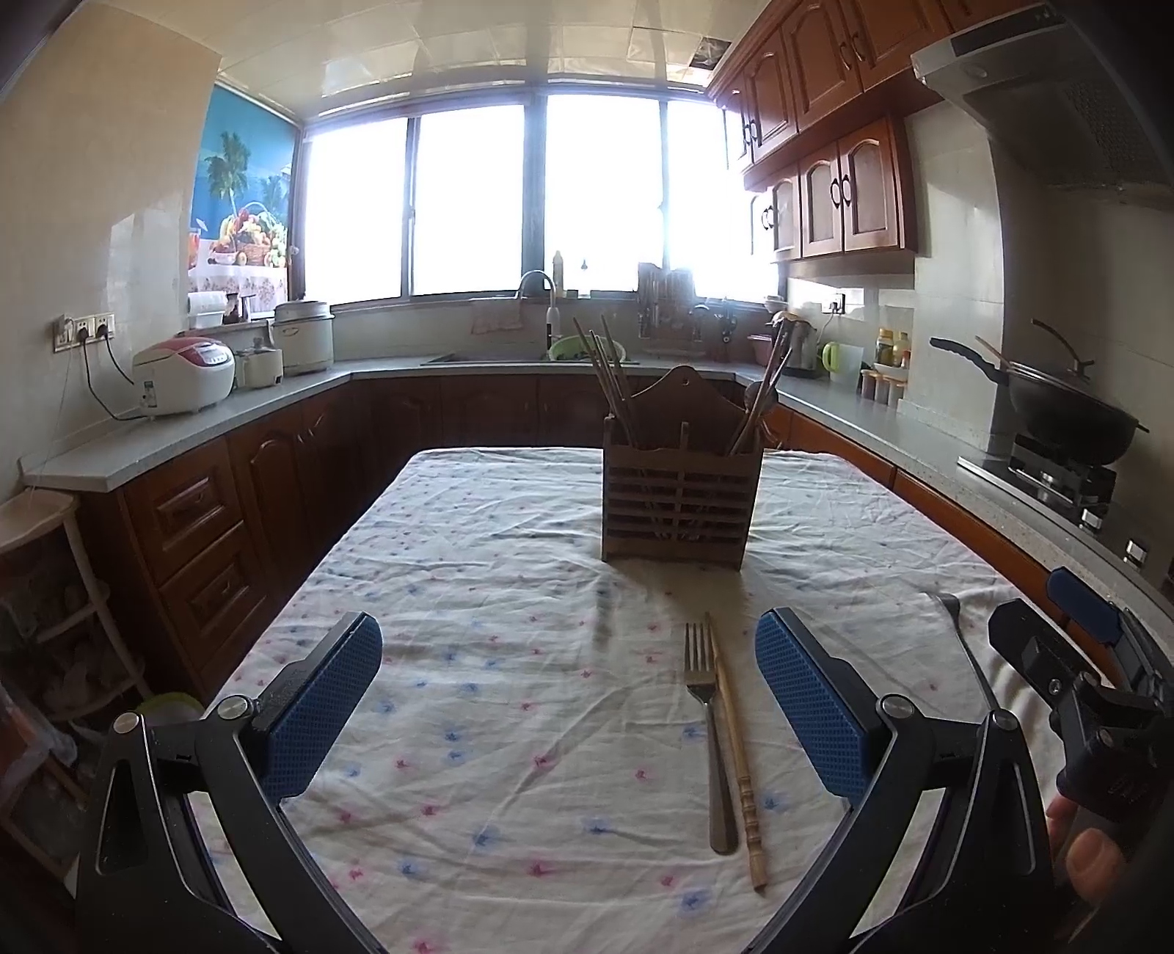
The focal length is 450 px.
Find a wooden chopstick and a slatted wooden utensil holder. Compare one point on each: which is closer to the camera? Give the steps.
Wooden chopstick: pixel (740, 759), depth ~ 21.5 cm
Slatted wooden utensil holder: pixel (679, 503), depth ~ 41.0 cm
Compare the depths: 21.5 < 41.0
Answer: wooden chopstick
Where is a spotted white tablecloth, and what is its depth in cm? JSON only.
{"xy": [478, 661], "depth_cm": 30.2}
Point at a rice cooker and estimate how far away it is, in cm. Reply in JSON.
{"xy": [184, 375], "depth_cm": 87.2}
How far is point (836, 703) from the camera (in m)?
0.063
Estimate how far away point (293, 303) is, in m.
1.482
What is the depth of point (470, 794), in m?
0.198
